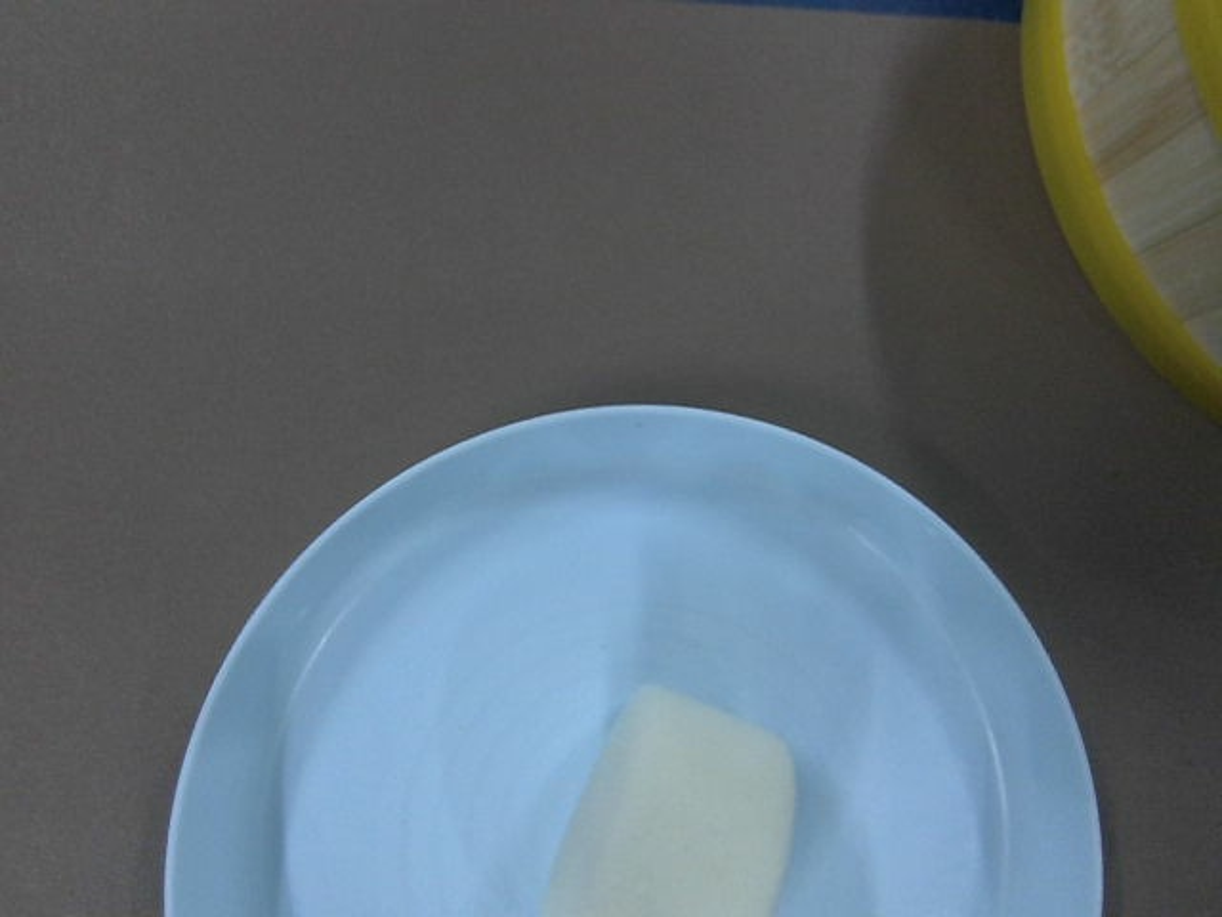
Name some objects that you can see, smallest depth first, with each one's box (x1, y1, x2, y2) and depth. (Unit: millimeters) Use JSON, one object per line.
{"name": "yellow wooden bowl", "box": [1022, 0, 1222, 422], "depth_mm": 185}
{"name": "light blue plate", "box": [166, 407, 1102, 917], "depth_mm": 193}

